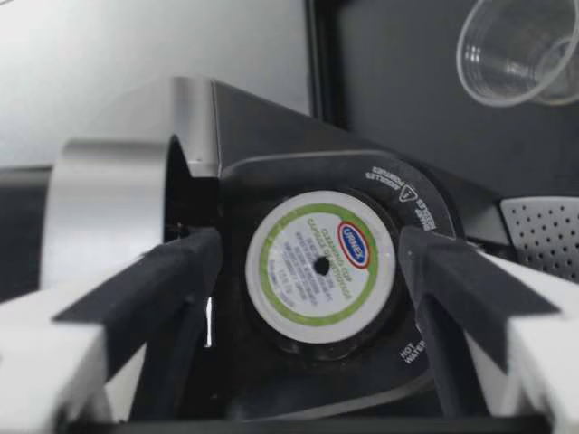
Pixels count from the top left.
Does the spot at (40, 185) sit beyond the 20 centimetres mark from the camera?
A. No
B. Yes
A. No
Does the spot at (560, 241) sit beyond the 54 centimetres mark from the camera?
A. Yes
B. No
B. No
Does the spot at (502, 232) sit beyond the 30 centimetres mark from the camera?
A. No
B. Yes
B. Yes
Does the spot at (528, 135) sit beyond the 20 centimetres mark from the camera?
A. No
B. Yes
B. Yes
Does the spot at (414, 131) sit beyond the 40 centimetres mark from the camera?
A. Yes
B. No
A. Yes
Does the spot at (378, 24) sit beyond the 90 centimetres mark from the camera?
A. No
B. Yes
A. No
